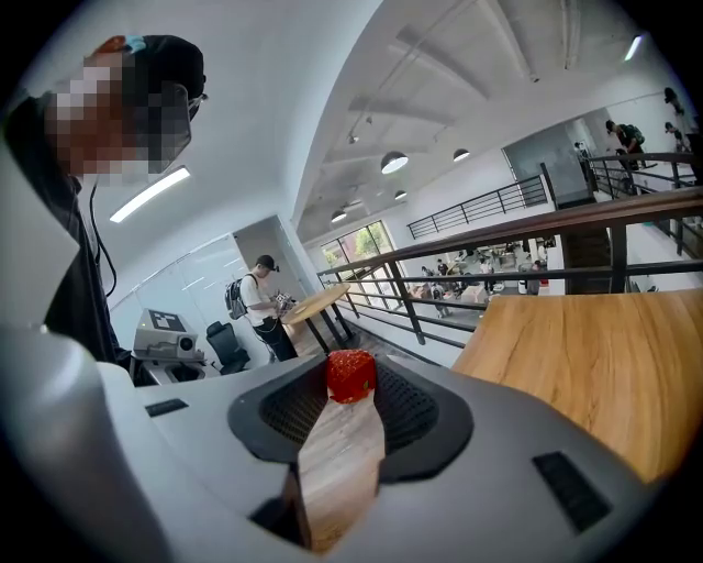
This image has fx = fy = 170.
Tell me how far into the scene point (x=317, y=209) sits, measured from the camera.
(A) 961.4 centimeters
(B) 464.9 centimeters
(B)
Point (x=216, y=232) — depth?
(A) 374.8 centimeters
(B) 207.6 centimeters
(B)
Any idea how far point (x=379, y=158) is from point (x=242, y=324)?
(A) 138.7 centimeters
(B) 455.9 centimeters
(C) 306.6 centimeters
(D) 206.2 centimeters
(B)
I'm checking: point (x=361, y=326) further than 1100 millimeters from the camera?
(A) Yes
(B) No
(A)
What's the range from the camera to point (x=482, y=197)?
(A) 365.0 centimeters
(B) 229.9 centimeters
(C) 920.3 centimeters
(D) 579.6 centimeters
(A)
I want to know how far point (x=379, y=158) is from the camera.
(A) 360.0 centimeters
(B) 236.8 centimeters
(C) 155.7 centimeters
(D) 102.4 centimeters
(A)
